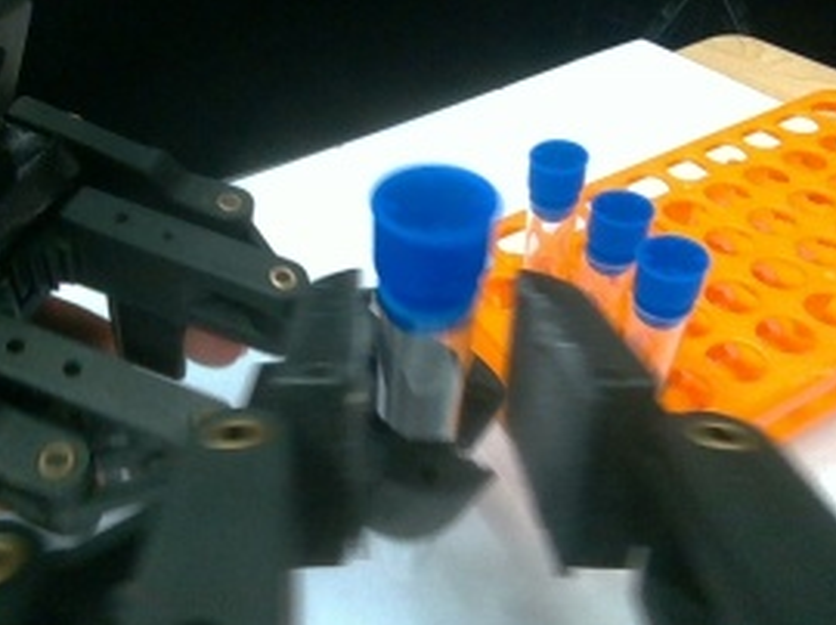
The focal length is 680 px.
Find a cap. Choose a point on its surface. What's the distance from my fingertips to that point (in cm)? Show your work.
Where the fingertips would meet: at (423, 332), depth ≈ 11.2 cm
Cap: at (670, 255), depth ≈ 15.7 cm
Ahead = object depth − fingertip depth = 15.7 − 11.2 = 4.5 cm
Right of the fingertips ≈ 6.1 cm
Down from the fingertips ≈ -1.5 cm
Distance = √(ahead² + right² + down²) = √(4.5² + 6.1² + (-1.5)²) = 7.7 cm
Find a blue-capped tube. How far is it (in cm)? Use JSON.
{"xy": [431, 199], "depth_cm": 6.8}
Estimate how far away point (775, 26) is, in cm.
129.6
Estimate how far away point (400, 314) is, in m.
0.07
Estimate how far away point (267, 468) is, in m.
0.08
